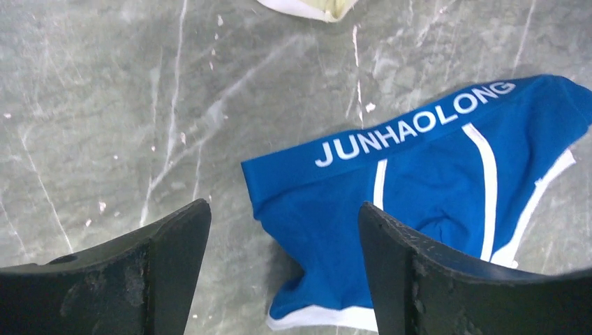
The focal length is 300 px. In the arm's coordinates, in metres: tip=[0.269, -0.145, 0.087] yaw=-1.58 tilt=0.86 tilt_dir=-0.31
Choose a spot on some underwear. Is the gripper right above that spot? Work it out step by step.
Underwear: pixel (455, 165)
Going straight down, the gripper lands at: (255, 186)
Gap right in the picture: about 0.167 m
Gap up in the picture: about 0.015 m
Picture right, in the arm's axes = (cos(yaw), sin(yaw)) = (cos(-1.58), sin(-1.58)) = (-0.009, -1.000)
Picture up, in the arm's axes = (-sin(yaw), cos(yaw)) = (1.000, -0.009)
Move = gap right * picture right + gap up * picture up = 0.167 * (-0.009, -1.000) + 0.015 * (1.000, -0.009) = (0.013, -0.167) m
Goal = tip + move = (0.269, -0.145) + (0.013, -0.167) = (0.282, -0.312) m
Length of the move = sqrt(0.013^2 + (-0.167)^2) = 0.168 m
Lined up (within 0.02 m)? 0.168 >= 0.02, so no
